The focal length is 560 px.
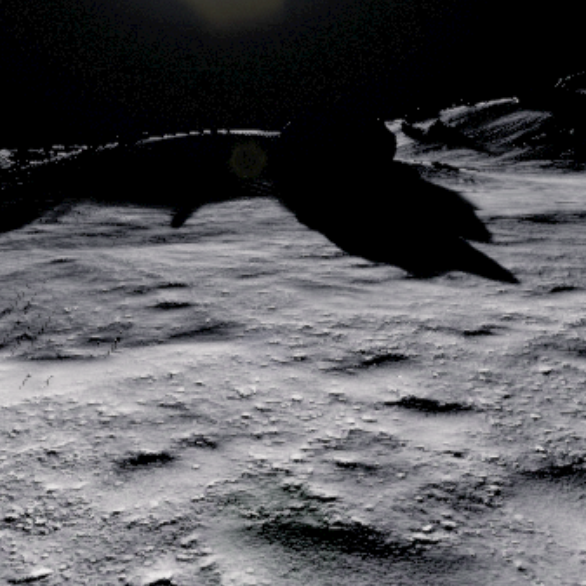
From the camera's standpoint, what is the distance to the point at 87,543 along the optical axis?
2.98 meters

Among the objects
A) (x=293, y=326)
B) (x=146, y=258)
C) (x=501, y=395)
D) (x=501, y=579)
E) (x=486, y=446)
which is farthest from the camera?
(x=146, y=258)

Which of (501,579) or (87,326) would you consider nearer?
(501,579)

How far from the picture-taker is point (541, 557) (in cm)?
311

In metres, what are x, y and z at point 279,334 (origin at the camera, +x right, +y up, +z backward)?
(-0.19, -0.46, -6.53)

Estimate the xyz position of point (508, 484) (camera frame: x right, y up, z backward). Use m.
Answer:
(1.33, -1.18, -3.73)

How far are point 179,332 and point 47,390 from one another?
212cm

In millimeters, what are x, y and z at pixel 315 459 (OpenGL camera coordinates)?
(135, -1109, -3892)

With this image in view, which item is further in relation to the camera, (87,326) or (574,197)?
(574,197)

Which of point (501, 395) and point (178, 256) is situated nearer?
point (501, 395)

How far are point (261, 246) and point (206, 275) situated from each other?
3.36 m

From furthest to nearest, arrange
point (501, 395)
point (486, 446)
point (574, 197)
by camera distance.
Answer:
point (574, 197)
point (501, 395)
point (486, 446)

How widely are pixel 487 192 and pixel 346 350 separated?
16.5m

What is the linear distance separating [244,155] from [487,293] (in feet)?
62.2

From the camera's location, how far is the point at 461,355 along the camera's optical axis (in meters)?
5.88

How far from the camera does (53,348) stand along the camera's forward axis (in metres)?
6.61

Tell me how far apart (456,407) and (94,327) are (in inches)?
181

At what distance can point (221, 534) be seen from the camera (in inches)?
122

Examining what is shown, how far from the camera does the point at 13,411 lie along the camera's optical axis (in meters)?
4.38

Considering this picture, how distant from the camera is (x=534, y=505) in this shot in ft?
11.6

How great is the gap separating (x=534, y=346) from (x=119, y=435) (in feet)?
14.1

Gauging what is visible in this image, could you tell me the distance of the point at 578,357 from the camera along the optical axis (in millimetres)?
5817

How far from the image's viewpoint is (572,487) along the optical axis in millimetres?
3724
